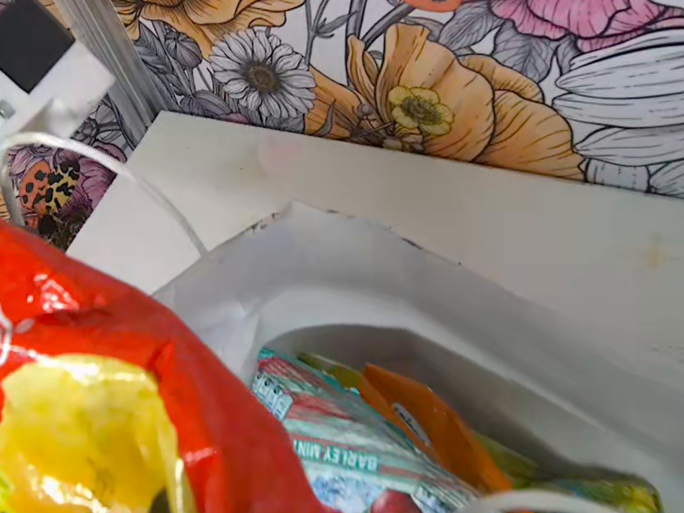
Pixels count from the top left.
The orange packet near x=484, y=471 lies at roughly 25.9 cm from the camera.
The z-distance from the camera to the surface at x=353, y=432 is 24.6 cm.
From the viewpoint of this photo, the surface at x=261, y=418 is 8.8 cm away.
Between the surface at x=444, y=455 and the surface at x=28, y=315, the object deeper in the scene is the surface at x=444, y=455.
